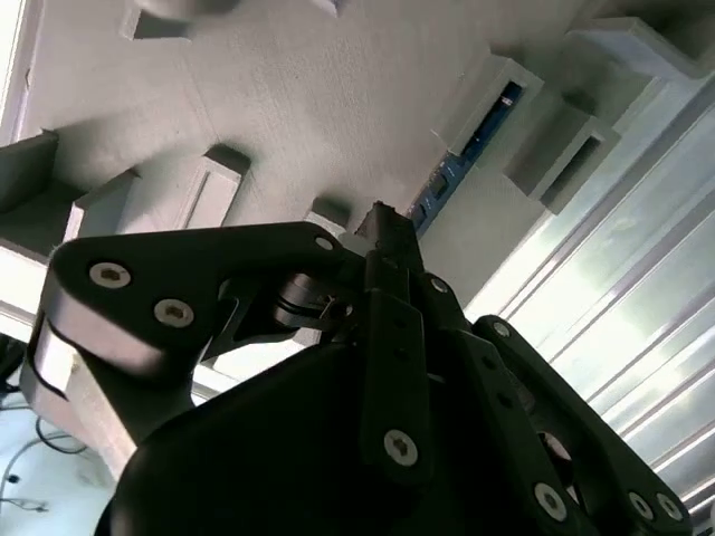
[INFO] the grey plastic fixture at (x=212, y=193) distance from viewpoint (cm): 18
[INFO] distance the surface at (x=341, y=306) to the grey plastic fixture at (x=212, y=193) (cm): 9
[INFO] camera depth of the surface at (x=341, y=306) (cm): 12
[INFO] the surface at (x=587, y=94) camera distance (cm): 17
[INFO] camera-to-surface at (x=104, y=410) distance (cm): 7
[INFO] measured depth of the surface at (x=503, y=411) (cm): 8
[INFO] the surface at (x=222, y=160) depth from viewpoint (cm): 17
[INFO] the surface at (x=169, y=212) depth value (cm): 19
